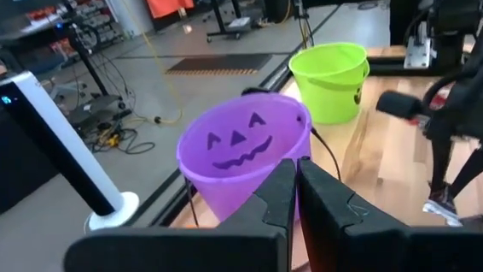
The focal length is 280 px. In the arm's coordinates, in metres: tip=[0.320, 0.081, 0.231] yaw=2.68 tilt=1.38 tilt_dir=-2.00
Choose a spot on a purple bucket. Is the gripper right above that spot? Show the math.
Purple bucket: at (242, 149)
Going straight down, the gripper lands: below the picture
Gap right in the picture: about -0.094 m
Gap up in the picture: about 0.278 m
Picture right, in the arm's axes = (cos(yaw), sin(yaw)) = (cos(2.68), sin(2.68)) = (-0.895, 0.445)
Picture up, in the arm's axes = (-sin(yaw), cos(yaw)) = (-0.445, -0.895)
Move = gap right * picture right + gap up * picture up = -0.094 * (-0.895, 0.445) + 0.278 * (-0.445, -0.895) = (-0.040, -0.291) m
Target = tip + move = (0.320, 0.081) + (-0.040, -0.291) = (0.280, -0.210) m
Length of the move = sqrt((-0.040)^2 + (-0.291)^2) = 0.294 m
Lined up (within 0.02 m)? 0.294 >= 0.02, so no
